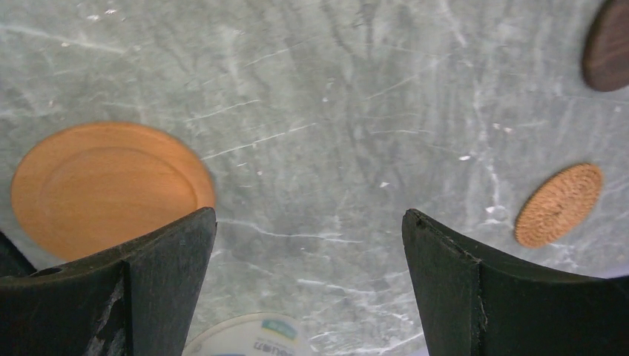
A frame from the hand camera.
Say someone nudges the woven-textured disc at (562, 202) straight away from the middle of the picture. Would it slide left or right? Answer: Right.
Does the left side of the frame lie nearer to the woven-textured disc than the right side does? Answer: No.
